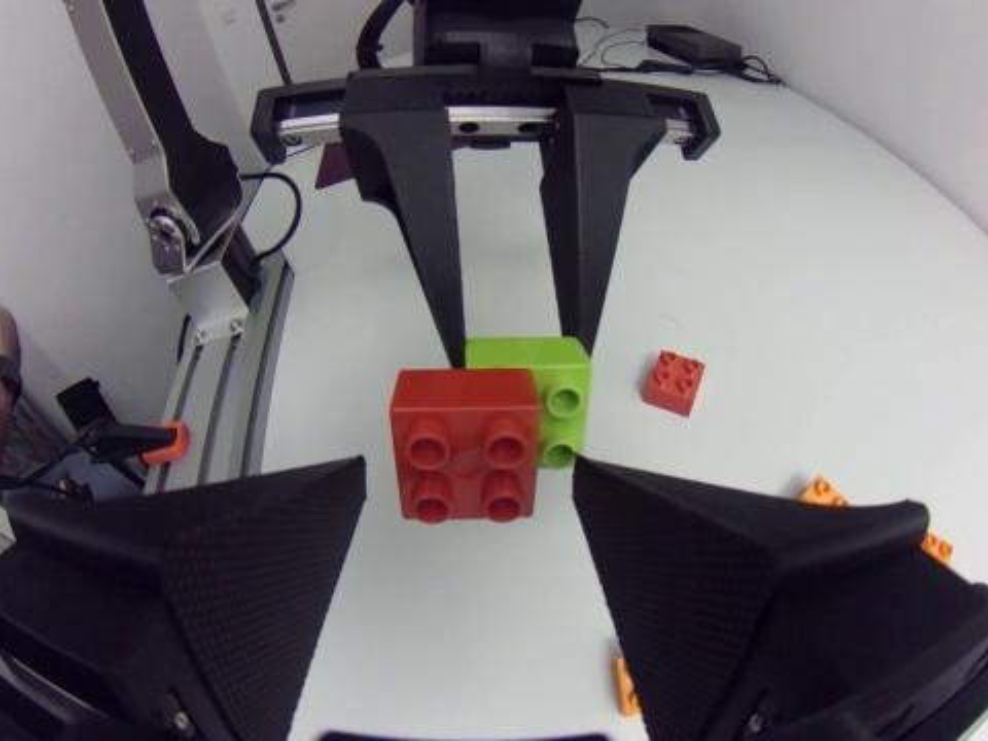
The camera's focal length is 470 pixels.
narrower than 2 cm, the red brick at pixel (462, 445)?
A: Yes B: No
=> B: No
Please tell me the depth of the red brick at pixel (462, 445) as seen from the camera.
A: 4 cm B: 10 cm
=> B: 10 cm
